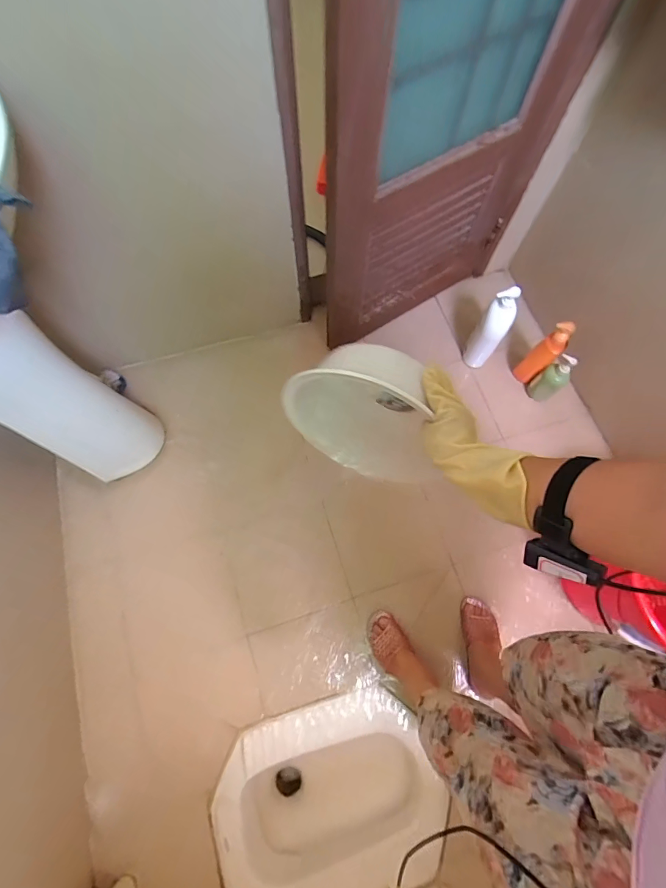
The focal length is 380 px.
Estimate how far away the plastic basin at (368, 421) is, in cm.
63.1
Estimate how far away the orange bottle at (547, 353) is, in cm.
112.6
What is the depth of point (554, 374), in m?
1.091
